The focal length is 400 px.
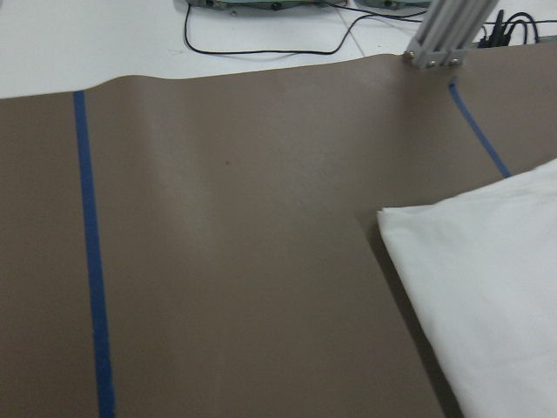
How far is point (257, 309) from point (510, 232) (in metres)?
0.251

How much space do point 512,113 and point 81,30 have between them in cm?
59.0

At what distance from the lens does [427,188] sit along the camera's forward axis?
0.393 m

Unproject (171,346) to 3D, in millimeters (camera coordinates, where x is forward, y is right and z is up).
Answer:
(287, -76, -95)

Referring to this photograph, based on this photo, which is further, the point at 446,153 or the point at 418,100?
the point at 418,100

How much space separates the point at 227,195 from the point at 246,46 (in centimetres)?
35.8

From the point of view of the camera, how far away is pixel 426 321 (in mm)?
322

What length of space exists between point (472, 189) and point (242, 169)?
0.227 m

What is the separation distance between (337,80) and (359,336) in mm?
281

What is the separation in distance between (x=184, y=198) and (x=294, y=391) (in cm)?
17.8

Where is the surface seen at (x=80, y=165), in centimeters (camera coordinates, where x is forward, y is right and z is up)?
(35.1, -17.2, 4.0)

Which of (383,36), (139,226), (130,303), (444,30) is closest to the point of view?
(130,303)

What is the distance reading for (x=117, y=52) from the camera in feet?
1.888

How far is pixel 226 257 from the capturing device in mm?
327

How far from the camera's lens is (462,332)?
0.322 meters

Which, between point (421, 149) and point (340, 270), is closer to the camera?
point (340, 270)

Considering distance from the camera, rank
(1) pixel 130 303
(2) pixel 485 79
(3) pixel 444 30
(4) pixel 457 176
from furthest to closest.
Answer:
(2) pixel 485 79
(3) pixel 444 30
(4) pixel 457 176
(1) pixel 130 303

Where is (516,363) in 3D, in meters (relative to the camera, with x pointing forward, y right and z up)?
(0.311, 0.184, -0.118)

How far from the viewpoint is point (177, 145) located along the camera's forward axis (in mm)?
376

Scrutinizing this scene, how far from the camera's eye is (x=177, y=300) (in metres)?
0.304

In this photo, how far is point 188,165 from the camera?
1.202 feet

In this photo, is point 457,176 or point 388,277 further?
point 457,176

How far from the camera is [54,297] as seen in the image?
0.958 feet
